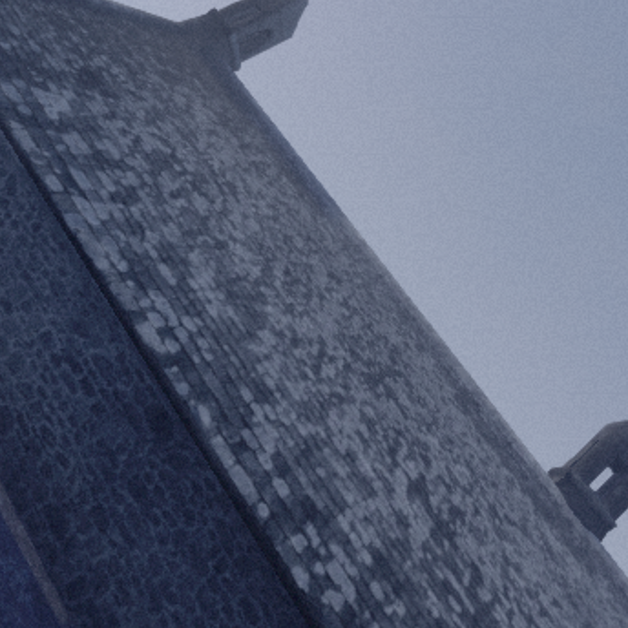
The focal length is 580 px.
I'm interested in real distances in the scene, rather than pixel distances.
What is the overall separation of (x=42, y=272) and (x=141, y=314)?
2010 millimetres

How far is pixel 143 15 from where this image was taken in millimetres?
18183

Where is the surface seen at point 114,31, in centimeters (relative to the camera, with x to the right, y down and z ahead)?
(-577, -826, 1682)

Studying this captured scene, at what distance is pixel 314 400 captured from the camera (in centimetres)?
1278

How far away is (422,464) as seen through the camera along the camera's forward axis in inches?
543

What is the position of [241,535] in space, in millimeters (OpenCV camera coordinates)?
(-1076, 3480, 10448)

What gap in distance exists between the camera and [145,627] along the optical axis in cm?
1019

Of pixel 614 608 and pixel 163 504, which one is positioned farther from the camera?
pixel 614 608

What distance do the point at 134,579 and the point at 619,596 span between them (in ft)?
40.8

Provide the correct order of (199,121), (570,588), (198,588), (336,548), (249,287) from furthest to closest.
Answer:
(199,121) > (570,588) > (249,287) > (336,548) > (198,588)

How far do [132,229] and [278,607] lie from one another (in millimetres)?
7476

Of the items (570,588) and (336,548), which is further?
(570,588)

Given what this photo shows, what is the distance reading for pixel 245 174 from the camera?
54.0ft

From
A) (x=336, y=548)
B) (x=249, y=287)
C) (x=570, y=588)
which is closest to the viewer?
(x=336, y=548)

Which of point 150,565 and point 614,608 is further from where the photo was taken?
point 614,608

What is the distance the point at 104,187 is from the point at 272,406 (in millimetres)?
5810

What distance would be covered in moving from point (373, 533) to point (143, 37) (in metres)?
15.3

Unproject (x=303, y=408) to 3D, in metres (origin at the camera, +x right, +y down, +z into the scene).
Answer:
(-0.13, 1.80, 12.47)

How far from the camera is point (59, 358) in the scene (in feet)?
36.8

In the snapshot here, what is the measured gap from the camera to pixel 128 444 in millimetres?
10833

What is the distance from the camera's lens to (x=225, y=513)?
1053cm

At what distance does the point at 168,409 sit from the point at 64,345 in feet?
7.23

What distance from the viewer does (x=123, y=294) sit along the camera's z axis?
37.4ft
